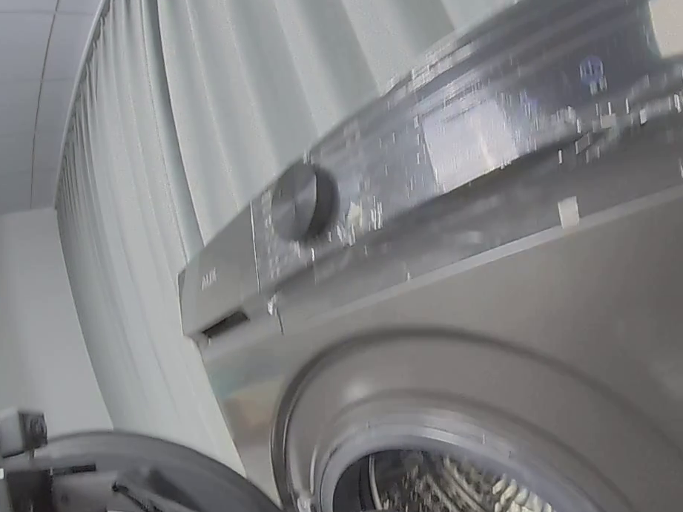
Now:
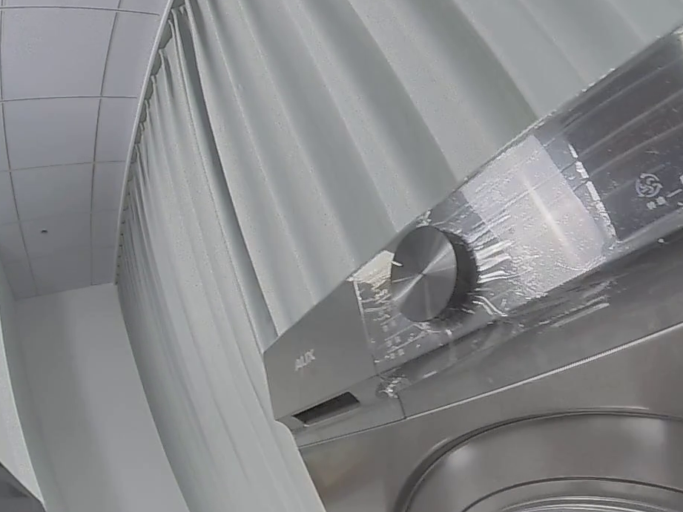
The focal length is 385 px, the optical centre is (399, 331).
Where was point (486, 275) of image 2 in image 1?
[344, 203]
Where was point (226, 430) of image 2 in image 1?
[158, 361]
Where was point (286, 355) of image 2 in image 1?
[195, 275]
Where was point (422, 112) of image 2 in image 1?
[368, 55]
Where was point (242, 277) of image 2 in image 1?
[179, 205]
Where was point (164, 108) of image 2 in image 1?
[118, 27]
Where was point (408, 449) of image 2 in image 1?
[285, 362]
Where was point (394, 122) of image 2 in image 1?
[339, 61]
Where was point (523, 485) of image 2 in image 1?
[377, 399]
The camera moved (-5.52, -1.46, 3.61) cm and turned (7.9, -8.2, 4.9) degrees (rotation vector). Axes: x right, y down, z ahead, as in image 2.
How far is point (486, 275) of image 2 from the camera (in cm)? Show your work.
Match in image 1: (344, 203)
Lens distortion: small
With the camera's turn undone = (344, 203) rotated by (-7.9, 8.2, -4.9) degrees = (392, 263)
Shift in x = 392 - 486 = -94 px
Pixels from centre = 392 - 399 = -7 px
Depth = (focal length · move right - pixels from centre · move ahead) / shift = (385 · (-5.52) - (-7) · 3.61) / (-94) = (-2125.2 - (-25.27)) / (-94) = -2099.93 / (-94) = 22.3 cm
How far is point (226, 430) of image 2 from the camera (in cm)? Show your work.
Match in image 1: (158, 361)
Lens distortion: too large to triangulate
Estimated depth ≈ 181.6 cm
